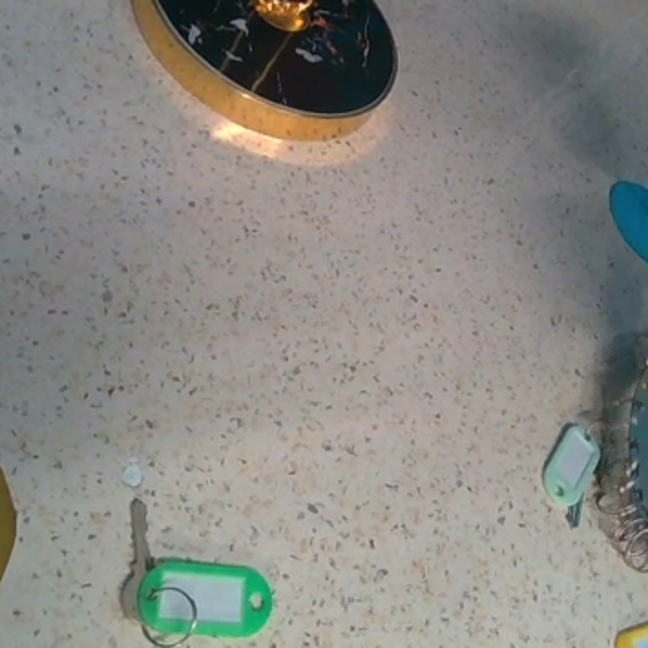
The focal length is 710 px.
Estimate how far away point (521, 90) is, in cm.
52.5
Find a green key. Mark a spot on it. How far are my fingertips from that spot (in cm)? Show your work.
Where the fingertips would meet: at (363, 504), depth ≈ 9.3 cm
Green key: at (203, 599), depth ≈ 24.5 cm
Ahead = object depth - fingertip depth = 24.5 - 9.3 = 15.2 cm
Right of the fingertips ≈ -5.4 cm
Down from the fingertips ≈ 8.9 cm
Distance = √(ahead² + right² + down²) = √(15.2² + (-5.4)² + 8.9²) = 18.4 cm
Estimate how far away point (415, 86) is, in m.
0.461
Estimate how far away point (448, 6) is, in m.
0.532
